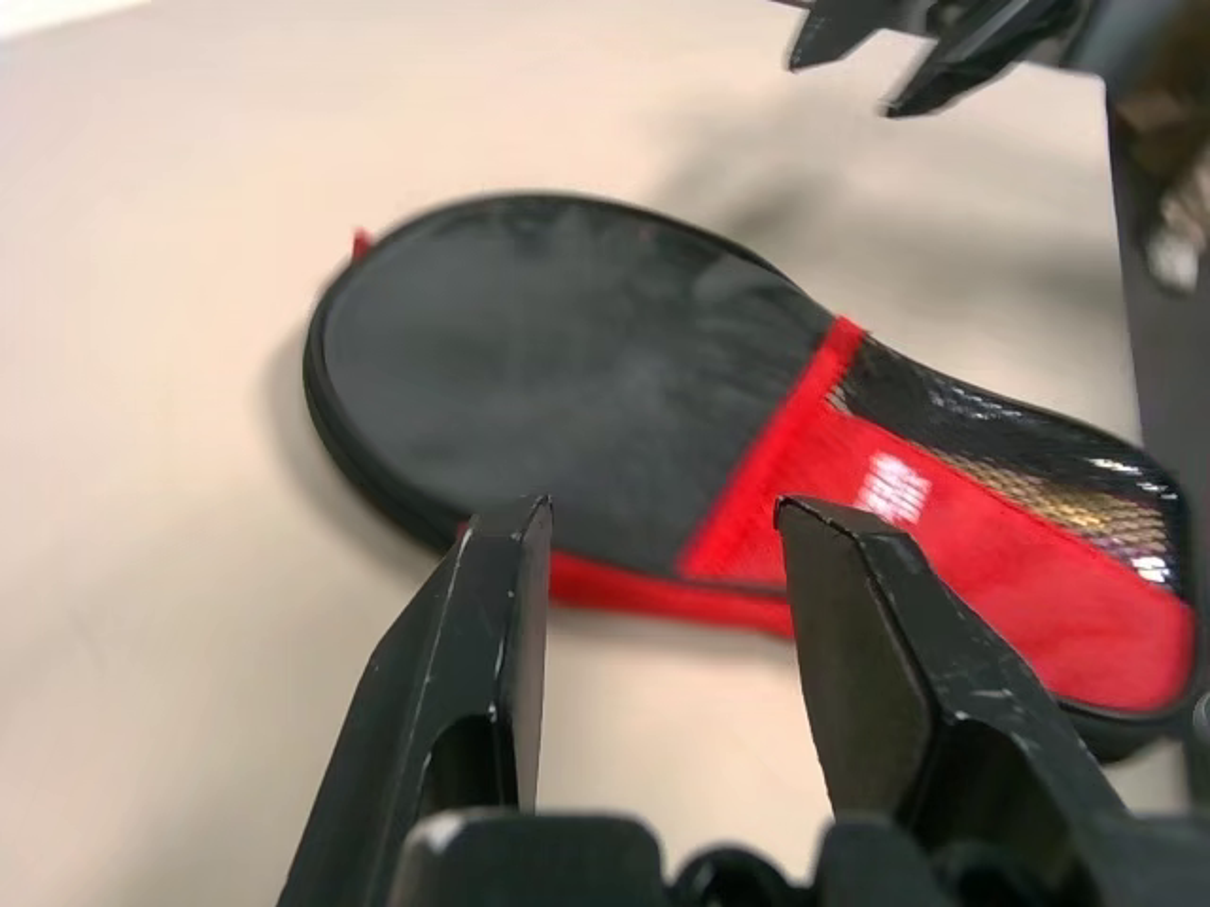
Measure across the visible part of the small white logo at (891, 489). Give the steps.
Physical span ≈ 1.7 cm
Opposite edges: (865, 479), (925, 502)
Span in pixels = √((925 - 865)² + (502 - 479)²) = 64 px
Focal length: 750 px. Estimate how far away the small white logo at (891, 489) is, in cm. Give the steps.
Depth = focal length × physical span / span in pixels = 750 × 1.7 / 64 = 19.9 cm
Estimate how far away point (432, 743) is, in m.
0.061
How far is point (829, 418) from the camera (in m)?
0.231
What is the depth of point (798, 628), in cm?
9.8
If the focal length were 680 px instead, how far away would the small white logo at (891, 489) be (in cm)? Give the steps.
Depth = focal length × physical span / span in pixels = 680 × 1.7 / 64 = 18.1 cm
